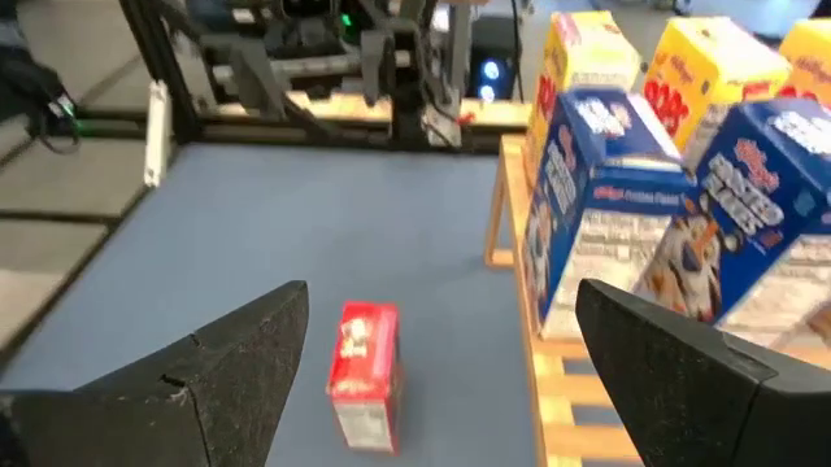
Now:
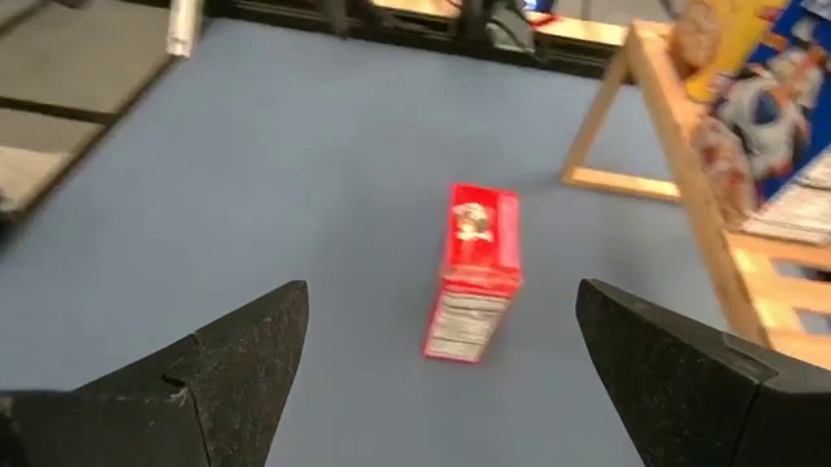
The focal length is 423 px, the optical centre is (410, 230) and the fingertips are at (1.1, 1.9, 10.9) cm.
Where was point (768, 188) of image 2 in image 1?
[543, 307]
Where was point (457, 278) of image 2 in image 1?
[339, 391]
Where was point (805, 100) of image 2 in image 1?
[547, 245]
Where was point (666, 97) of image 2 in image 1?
[513, 212]
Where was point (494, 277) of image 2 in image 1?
[368, 386]
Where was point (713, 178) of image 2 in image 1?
[528, 291]
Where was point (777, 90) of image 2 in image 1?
[541, 231]
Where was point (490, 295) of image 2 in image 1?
[369, 401]
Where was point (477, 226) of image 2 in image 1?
[356, 341]
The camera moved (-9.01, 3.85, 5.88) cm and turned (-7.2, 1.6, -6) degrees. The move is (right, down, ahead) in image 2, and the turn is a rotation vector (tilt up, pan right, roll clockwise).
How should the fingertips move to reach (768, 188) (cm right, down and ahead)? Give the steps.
In image 1: (543, 307)
Lens distortion: small
With the camera's turn undone = (543, 307) rotated by (7.2, -1.6, 6) degrees = (522, 265)
Parallax in x = 522 - 768 = -246 px
Pixels from centre = 522 - 410 = 112 px
Depth = (focal length * move right - pixels from centre * move ahead) / parallax = (423 * (-9.01) - 112 * 5.88) / (-246) = (-3811.23 - 658.56) / (-246) = -4469.79 / (-246) = 18.2 cm
Right of the camera ~ 15.6 cm
Down from the camera ~ -1.8 cm
From the fingertips = (right, down, depth) - fingertips = (15.6, -1.8, 18.2) - (1.1, 1.9, 10.9) = (14.5, -3.7, 7.3) cm
If I closed now, would that point be between the fingertips? no
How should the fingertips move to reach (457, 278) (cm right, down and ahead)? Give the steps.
In image 1: (339, 391)
Lens distortion: small
With the camera's turn undone = (339, 391) rotated by (7.2, -1.6, 6) degrees = (316, 325)
Parallax in x = 316 - 457 = -141 px
Pixels from centre = 316 - 410 = -94 px
Depth = (focal length * move right - pixels from centre * move ahead) / parallax = (423 * (-9.01) - (-94) * 5.88) / (-141) = (-3811.23 - (-552.72)) / (-141) = -3258.51 / (-141) = 23.1 cm
Right of the camera = (x - centre x) * depth / focal length = (457 - 410) * 23.1 / 423 = 2.6 cm
Down from the camera = (y - centre y) * depth / focal length = (278 - 230) * 23.1 / 423 = 2.6 cm
From the fingertips = (right, down, depth) - fingertips = (2.6, 2.6, 23.1) - (1.1, 1.9, 10.9) = (1.5, 0.7, 12.2) cm
If I closed now, would that point be between the fingertips? no
